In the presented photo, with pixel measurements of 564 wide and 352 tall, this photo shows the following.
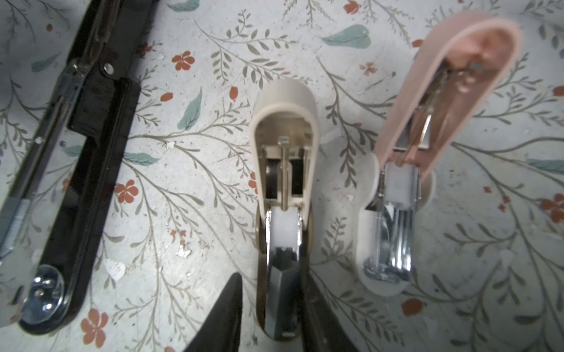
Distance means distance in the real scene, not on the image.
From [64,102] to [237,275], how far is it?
133 millimetres

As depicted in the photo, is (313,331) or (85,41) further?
(85,41)

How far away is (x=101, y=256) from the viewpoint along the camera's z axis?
0.402ft

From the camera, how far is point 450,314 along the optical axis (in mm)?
100

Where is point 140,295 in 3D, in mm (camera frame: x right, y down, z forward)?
(-76, 68, 116)

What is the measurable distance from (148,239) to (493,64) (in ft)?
0.57

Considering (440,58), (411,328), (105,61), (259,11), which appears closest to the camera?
(440,58)

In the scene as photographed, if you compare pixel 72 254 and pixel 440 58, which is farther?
pixel 72 254

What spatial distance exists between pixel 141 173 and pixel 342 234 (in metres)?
0.13

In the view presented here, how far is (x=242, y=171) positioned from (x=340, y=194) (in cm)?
6.1

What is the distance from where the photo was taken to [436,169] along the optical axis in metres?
0.12

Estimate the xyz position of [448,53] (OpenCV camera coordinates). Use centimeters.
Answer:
(5.7, -3.5, 6.3)

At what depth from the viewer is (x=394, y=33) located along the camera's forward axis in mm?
137

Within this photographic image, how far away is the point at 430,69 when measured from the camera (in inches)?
2.55

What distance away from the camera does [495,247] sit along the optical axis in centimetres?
10.5

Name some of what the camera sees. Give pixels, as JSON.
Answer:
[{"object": "rounded cream plastic stapler", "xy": [283, 121]}]

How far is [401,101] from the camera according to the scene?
0.08m

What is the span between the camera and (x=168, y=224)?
0.12 meters
